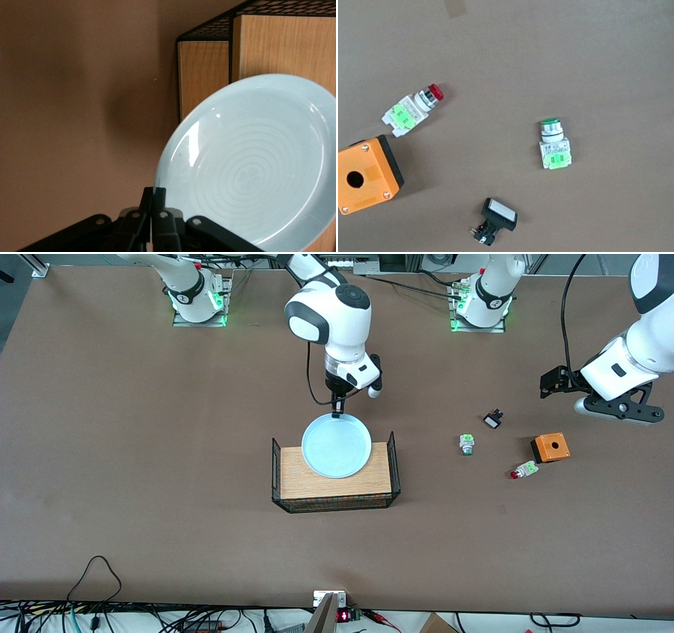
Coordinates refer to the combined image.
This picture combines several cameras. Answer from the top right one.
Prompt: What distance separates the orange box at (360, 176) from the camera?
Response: Estimated at 49.0 cm.

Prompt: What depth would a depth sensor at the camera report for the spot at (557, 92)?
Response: Maybe 52.6 cm.

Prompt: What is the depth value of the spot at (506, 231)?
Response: Somewhere near 55.6 cm.

